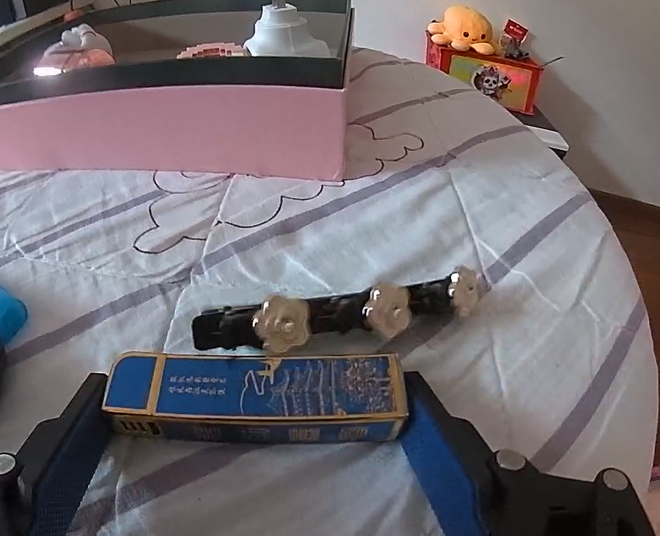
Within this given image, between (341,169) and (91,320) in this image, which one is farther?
(341,169)

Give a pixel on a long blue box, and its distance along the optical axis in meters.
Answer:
(259, 399), 0.097 meters

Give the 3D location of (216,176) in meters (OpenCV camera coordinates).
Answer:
(-0.054, -0.044, 0.192)

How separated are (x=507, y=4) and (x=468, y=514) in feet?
4.678

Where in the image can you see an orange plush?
(464,23)

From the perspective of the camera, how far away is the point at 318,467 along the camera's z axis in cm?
9.7

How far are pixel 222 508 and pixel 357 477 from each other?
35 mm

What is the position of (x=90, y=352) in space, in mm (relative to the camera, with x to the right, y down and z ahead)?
(-77, 28, 116)

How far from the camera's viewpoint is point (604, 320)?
0.452ft

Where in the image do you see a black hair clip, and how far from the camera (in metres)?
(340, 318), 0.120 metres

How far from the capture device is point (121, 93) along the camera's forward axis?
167 mm

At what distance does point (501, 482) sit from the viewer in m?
0.070

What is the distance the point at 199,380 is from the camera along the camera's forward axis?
3.90 inches

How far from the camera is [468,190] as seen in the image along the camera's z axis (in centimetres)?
19.1

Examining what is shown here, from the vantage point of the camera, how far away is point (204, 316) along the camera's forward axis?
0.391ft

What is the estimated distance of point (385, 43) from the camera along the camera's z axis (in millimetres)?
1178

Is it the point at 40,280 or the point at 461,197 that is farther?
the point at 461,197

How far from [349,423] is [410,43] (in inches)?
52.61

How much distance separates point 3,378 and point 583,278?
225 millimetres

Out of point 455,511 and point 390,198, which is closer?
point 455,511
